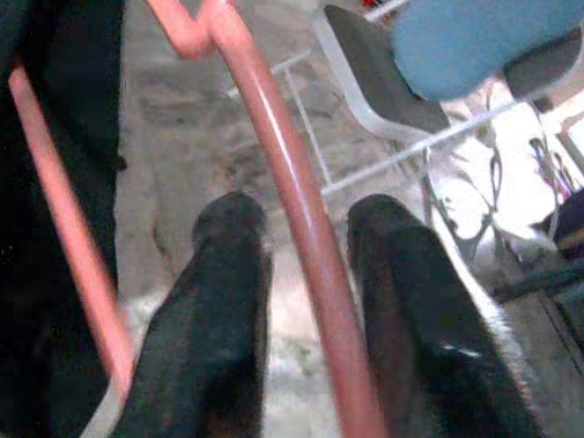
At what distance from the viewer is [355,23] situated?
110.3 centimetres

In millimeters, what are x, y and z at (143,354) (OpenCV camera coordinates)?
(-19, 18, 61)

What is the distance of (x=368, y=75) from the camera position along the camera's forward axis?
3.328ft

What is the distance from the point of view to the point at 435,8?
42.58 inches

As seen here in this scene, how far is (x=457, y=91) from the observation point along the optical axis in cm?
106.1

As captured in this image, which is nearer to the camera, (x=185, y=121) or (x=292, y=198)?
(x=292, y=198)

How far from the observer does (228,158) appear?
3.994ft

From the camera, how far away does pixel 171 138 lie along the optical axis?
1.143 m

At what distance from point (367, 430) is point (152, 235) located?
97.4 cm

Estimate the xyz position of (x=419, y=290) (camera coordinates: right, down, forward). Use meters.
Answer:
(0.019, 0.011, 0.070)

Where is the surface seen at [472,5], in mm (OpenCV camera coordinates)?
(401, -476, 1038)

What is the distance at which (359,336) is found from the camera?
0.077 meters

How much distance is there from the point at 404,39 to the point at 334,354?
1161 mm

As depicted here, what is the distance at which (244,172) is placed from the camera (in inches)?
48.33

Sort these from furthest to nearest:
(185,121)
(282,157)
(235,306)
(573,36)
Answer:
(185,121)
(573,36)
(282,157)
(235,306)

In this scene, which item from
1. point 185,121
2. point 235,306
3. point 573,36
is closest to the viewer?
point 235,306

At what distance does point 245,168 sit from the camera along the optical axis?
1237 millimetres

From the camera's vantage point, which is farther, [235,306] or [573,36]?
[573,36]

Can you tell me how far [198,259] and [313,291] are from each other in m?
0.020

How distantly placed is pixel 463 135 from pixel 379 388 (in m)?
1.108

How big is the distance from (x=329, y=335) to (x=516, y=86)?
3.627ft
